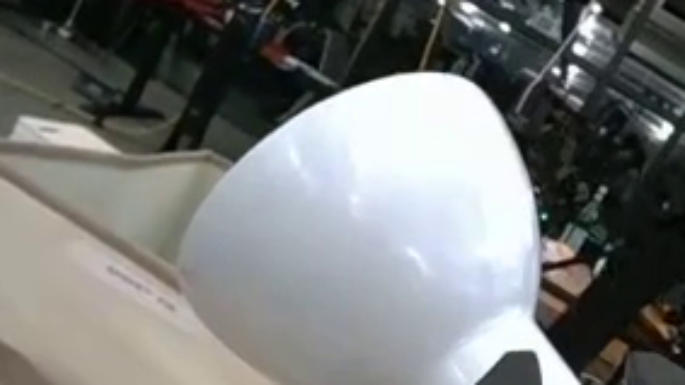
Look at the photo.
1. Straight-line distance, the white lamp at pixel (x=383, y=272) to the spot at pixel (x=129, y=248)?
0.27 meters
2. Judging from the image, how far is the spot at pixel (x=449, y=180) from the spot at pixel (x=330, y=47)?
5.02 meters
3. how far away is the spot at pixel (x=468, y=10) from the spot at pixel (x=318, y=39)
0.97 meters
